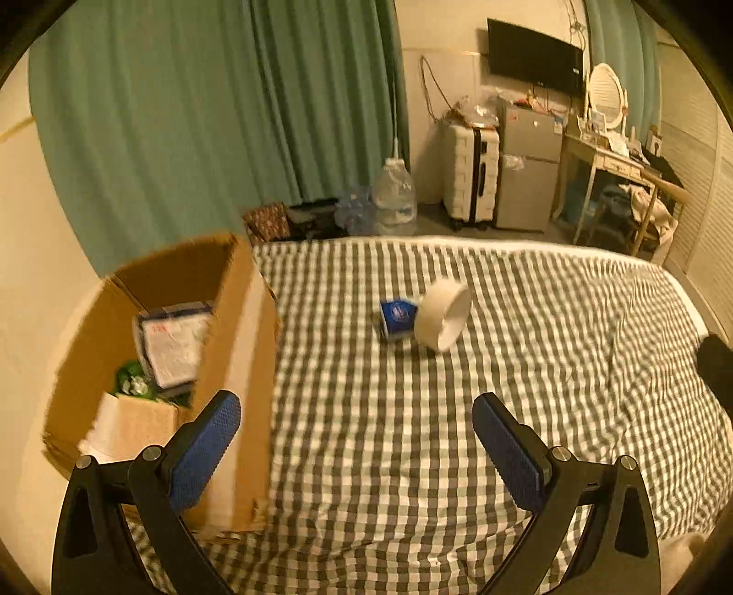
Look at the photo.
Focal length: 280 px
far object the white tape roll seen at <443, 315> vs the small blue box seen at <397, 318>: small blue box
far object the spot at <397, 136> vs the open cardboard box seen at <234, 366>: spot at <397, 136>
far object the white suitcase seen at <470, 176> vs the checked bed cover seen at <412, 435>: white suitcase
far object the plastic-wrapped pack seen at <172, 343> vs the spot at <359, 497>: plastic-wrapped pack seen at <172, 343>
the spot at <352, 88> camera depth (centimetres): 139
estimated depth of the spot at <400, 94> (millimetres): 1356
